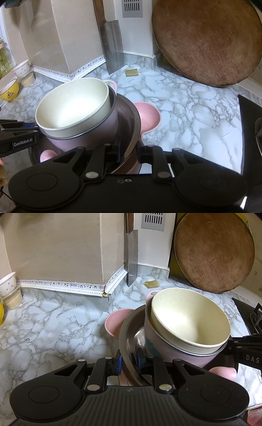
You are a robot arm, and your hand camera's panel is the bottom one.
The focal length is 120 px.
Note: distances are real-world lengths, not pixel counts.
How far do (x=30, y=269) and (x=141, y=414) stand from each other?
18.55 inches

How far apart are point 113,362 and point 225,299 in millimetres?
562

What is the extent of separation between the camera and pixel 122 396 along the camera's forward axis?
0.052m

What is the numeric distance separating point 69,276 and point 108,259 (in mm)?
114

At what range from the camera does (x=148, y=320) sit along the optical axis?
0.444 feet

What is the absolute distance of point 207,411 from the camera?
0.035 m

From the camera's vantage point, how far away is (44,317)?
294mm

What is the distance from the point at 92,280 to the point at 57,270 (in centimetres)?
11.6

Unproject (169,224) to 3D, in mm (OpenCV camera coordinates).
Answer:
(137, -332, 304)

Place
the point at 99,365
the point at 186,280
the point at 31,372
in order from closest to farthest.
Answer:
the point at 99,365 < the point at 31,372 < the point at 186,280

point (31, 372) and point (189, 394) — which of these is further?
point (31, 372)

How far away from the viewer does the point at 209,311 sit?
0.156 m

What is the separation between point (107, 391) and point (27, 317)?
39.4cm

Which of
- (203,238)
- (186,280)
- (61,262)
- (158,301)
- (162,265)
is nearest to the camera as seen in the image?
(158,301)

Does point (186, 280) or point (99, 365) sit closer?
point (99, 365)

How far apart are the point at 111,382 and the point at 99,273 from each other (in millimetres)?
221

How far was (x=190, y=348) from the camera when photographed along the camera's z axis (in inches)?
4.03

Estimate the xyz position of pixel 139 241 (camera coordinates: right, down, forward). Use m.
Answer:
(0.035, -0.295, 0.378)

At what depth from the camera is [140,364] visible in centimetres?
10.3

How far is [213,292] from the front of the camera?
0.436 metres

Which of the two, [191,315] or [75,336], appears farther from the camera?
[75,336]

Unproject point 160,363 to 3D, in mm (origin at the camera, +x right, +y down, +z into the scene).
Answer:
(24, 32, 88)

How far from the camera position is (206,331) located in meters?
0.156
